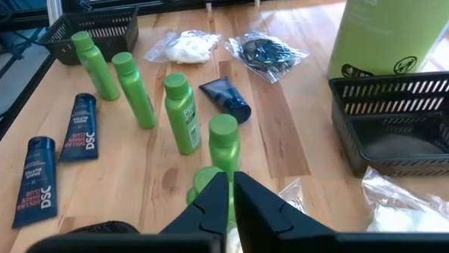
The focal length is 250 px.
Operator: If the gripper was sweeping rightward in the camera view to line up with the navy tube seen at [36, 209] and stopped now, which describes its error, stopped short or overshot?
[1] overshot [2] stopped short
Robot: 1
Operator: To guide a person at the camera from the green bottle seen at [123, 60] to the navy tube, do I say go left or right?
[1] right [2] left
Robot: 2
Operator: If the green bottle seen at [123, 60] rolls and bumps the cap seen at [222, 124], does the cap seen at [222, 124] get pushed left or right as the camera sees it?
[1] left [2] right
Robot: 2
